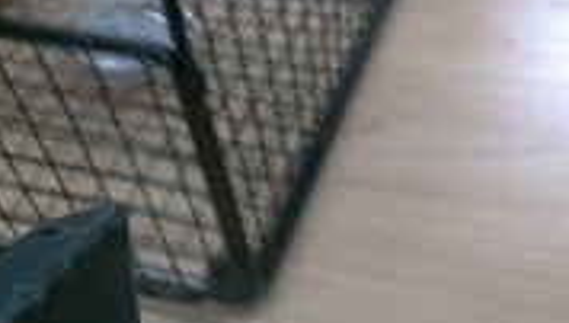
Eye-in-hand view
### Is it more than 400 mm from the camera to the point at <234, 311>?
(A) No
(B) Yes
A

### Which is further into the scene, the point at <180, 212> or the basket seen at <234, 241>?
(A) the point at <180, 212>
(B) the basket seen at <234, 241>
A

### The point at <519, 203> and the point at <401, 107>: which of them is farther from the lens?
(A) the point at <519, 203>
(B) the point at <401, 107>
B

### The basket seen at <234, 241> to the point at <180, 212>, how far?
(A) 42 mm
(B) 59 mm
B

